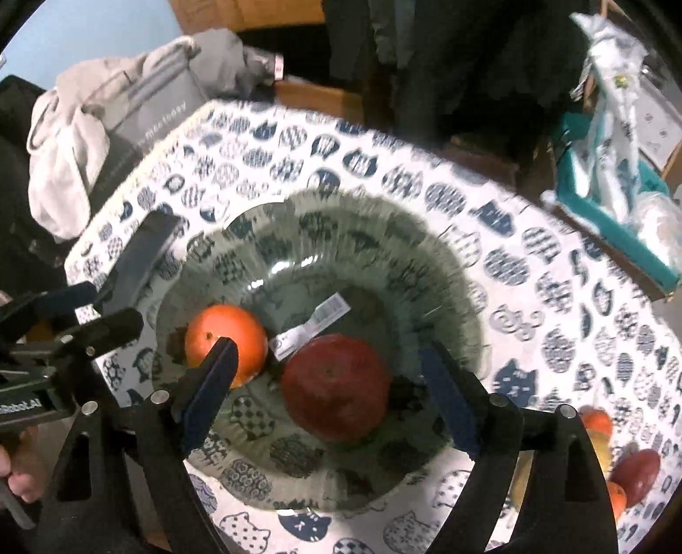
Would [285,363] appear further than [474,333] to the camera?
Yes

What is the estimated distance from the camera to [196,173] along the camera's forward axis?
0.319 m

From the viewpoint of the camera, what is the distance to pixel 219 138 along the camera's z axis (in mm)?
332

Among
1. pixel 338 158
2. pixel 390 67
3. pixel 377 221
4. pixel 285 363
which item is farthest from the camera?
pixel 390 67

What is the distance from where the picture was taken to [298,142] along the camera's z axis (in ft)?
0.988

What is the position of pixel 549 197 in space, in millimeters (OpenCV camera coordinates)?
(314, -116, 305)

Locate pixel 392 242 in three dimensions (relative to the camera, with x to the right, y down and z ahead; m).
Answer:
(0.047, -0.031, 0.241)

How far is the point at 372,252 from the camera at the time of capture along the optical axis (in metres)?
0.243

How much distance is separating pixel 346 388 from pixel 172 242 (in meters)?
0.270

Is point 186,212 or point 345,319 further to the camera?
point 186,212

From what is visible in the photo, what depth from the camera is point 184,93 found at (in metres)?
0.363

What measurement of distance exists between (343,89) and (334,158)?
1.598 ft

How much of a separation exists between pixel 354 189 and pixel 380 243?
0.221 ft

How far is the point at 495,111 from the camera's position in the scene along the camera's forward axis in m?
0.391

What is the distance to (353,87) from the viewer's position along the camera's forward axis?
1.914 feet

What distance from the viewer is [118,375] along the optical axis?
0.196m

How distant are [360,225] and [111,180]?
451 mm

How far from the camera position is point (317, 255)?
0.254 metres

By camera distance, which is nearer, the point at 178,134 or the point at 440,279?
the point at 440,279

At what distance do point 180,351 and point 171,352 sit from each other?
10 mm

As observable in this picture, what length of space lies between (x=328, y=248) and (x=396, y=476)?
0.205 m

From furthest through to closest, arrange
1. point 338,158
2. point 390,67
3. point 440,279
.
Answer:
1. point 390,67
2. point 338,158
3. point 440,279

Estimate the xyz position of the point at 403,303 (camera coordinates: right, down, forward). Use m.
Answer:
(0.051, 0.022, 0.219)
